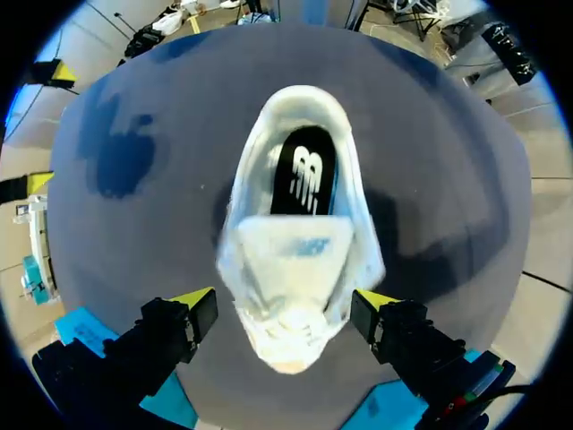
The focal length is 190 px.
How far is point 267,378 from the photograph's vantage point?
0.235m

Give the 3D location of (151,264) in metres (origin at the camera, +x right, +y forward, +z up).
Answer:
(-0.197, 0.224, -0.067)

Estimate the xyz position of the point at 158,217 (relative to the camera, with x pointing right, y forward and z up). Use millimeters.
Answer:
(-172, 218, 3)

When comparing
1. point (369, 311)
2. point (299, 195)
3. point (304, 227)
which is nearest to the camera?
point (369, 311)

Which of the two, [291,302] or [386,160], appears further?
[386,160]

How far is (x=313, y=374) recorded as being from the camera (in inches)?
9.08

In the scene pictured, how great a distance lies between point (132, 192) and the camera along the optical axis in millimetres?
217

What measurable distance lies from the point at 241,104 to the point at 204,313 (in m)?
0.229

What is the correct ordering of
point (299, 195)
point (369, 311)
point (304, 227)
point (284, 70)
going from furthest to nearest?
point (284, 70) > point (299, 195) > point (304, 227) > point (369, 311)

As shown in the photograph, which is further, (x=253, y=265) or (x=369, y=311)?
(x=253, y=265)

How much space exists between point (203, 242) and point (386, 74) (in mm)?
353

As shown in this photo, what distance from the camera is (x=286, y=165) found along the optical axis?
16.8 cm

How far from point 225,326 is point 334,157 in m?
0.251

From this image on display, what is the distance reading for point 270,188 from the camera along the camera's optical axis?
0.170m

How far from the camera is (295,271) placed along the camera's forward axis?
120 mm

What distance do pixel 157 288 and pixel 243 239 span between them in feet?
0.725

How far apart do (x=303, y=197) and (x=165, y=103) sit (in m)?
0.255

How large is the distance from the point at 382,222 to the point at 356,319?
153 mm

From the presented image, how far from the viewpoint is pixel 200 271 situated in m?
0.221

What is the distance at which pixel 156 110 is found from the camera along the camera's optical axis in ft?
0.676

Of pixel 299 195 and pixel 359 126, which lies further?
pixel 359 126

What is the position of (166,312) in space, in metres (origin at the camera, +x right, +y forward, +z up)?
(-0.053, 0.065, -0.041)

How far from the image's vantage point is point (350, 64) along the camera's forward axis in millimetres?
192
